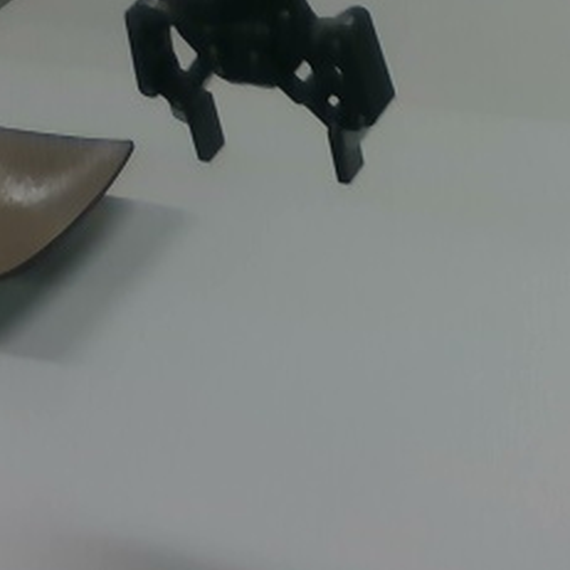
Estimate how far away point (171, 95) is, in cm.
85.3
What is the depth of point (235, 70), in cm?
81.8
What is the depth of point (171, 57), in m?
0.863
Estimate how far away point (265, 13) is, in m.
0.767
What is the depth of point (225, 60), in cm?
81.6
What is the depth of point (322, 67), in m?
0.810
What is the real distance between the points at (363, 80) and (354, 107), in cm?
1.7
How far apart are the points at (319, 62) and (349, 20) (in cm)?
4.8
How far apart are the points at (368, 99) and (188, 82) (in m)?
0.108
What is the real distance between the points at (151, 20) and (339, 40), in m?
0.121
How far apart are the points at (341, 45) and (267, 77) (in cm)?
5.2
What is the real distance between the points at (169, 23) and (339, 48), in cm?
11.1
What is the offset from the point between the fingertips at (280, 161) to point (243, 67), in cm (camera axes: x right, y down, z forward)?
-1.9, -5.1, -4.9
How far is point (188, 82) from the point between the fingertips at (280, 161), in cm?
7.3
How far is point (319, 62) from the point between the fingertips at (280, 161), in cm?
7.5
